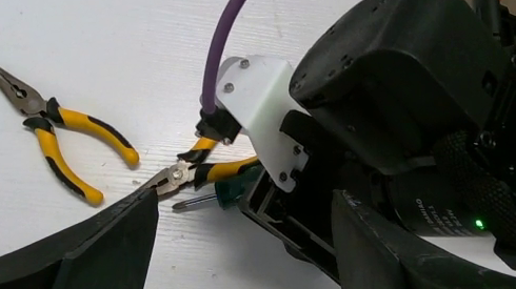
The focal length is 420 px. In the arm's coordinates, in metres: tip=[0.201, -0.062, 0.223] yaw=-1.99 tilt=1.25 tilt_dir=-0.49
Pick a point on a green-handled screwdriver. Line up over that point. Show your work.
Green-handled screwdriver: pixel (231, 189)
Going straight down, the gripper lands at: (201, 261)
Gap right in the image: about 0.020 m
Gap up in the image: about 0.056 m
Image right, in the arm's axes = (cos(yaw), sin(yaw)) = (cos(-1.99), sin(-1.99)) = (-0.407, -0.913)
Image up, in the arm's axes = (-sin(yaw), cos(yaw)) = (0.913, -0.407)
Move = gap right * image right + gap up * image up = 0.020 * (-0.407, -0.913) + 0.056 * (0.913, -0.407) = (0.043, -0.041) m
Target = tip + move = (0.201, -0.062) + (0.043, -0.041) = (0.244, -0.103) m
Distance to move = sqrt(0.043^2 + (-0.041)^2) = 0.059 m
Already lined up (within 0.02 m)? 0.059 >= 0.02, so no
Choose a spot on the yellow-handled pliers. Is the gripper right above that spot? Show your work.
Yellow-handled pliers: pixel (41, 110)
Going straight down, the gripper lands at: (201, 261)
Gap right in the image: about -0.146 m
Gap up in the image: about 0.121 m
Image right, in the arm's axes = (cos(yaw), sin(yaw)) = (cos(-1.99), sin(-1.99)) = (-0.407, -0.913)
Image up, in the arm's axes = (-sin(yaw), cos(yaw)) = (0.913, -0.407)
Move = gap right * image right + gap up * image up = -0.146 * (-0.407, -0.913) + 0.121 * (0.913, -0.407) = (0.170, 0.084) m
Target = tip + move = (0.201, -0.062) + (0.170, 0.084) = (0.371, 0.022) m
Distance to move = sqrt(0.170^2 + 0.084^2) = 0.190 m
Lined up (within 0.02 m)? 0.190 >= 0.02, so no
